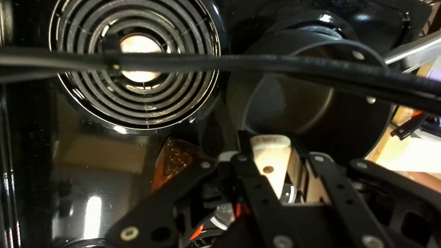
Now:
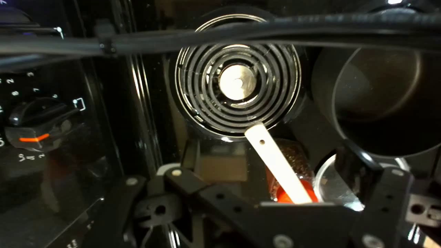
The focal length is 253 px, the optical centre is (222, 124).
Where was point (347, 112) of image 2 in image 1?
[257, 125]
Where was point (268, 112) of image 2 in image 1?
[172, 106]
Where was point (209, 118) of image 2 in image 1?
[92, 96]
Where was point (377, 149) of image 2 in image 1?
hidden
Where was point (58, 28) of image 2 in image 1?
out of view
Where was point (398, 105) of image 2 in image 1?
[304, 128]
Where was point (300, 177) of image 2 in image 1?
hidden
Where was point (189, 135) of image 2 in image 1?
[60, 112]
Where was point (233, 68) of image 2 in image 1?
[138, 40]
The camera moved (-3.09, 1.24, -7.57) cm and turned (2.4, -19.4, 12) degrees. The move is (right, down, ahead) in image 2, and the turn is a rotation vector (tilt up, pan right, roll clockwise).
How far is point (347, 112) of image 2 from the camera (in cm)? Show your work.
Match in image 1: (257, 125)
Lens distortion: small
With the camera's turn undone = (257, 125) rotated by (-2.4, 19.4, -12) degrees = (352, 118)
Disparity in y = 118 - 112 = 6 px, too small to triangulate
Depth ≈ 42.7 cm
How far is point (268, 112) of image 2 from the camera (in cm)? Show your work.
Match in image 1: (172, 106)
Lens distortion: small
With the camera's turn undone = (172, 106) rotated by (-2.4, 19.4, -12) degrees = (256, 118)
Disparity in x = 256 - 268 = -12 px
Pixels from centre = 256 - 222 = 34 px
Depth = (focal length · move right - pixels from centre · move ahead) / disparity = (253 · (-3.09) - 34 · (-7.57)) / (-12) = (-781.77 - (-257.38)) / (-12) = -524.39 / (-12) = 43.7 cm
